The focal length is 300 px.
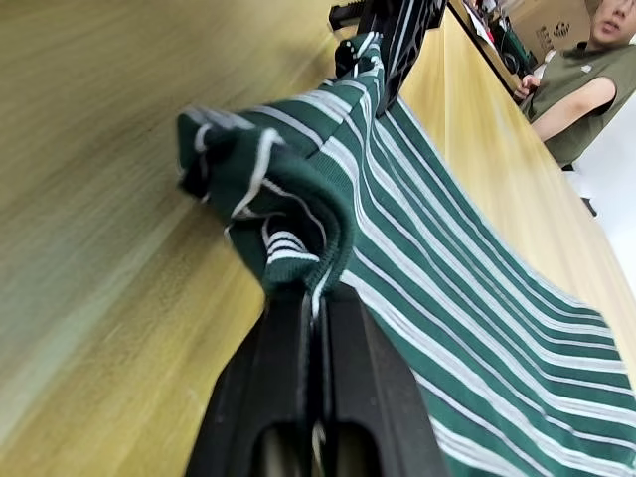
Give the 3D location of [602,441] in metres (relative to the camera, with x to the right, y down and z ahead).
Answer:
(0.215, 0.140, 0.223)

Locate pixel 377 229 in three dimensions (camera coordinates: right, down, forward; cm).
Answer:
(3.3, -1.6, 17.0)

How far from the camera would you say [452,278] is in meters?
0.209

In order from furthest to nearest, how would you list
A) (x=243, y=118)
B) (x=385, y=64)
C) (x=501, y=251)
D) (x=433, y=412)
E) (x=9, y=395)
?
(x=501, y=251) > (x=385, y=64) > (x=433, y=412) > (x=243, y=118) > (x=9, y=395)

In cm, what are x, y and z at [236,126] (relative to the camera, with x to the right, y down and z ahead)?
(-2.6, -4.1, 9.6)

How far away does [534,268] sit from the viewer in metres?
0.308

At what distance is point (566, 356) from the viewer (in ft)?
0.845

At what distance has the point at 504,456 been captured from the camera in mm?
167

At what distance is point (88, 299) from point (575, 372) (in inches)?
13.07

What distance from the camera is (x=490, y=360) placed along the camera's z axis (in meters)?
0.199

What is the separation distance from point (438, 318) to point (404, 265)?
0.038 metres

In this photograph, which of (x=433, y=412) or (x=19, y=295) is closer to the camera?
(x=19, y=295)

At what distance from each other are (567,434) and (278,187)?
0.269m

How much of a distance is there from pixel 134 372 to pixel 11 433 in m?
0.026

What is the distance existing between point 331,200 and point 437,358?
0.393 feet

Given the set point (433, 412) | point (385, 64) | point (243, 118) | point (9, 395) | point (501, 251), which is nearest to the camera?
point (9, 395)

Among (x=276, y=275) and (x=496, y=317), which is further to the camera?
(x=496, y=317)

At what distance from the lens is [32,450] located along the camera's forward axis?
0.210 ft

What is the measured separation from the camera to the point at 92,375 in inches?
2.98

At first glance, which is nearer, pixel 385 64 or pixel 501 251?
pixel 385 64

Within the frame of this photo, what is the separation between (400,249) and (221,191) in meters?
0.115

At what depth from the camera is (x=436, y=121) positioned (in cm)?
33.7

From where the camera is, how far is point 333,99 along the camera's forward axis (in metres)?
0.151
